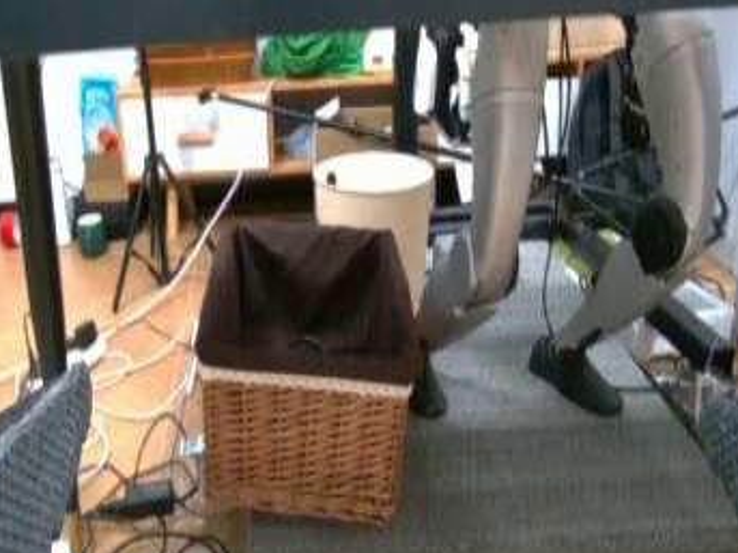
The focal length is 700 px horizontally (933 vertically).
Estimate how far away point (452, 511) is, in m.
1.084
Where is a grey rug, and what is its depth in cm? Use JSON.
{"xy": [545, 508], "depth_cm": 107.7}
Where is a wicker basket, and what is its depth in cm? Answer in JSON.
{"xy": [302, 444], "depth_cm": 101.6}
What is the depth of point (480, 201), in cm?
103.7
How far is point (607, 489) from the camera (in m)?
1.107
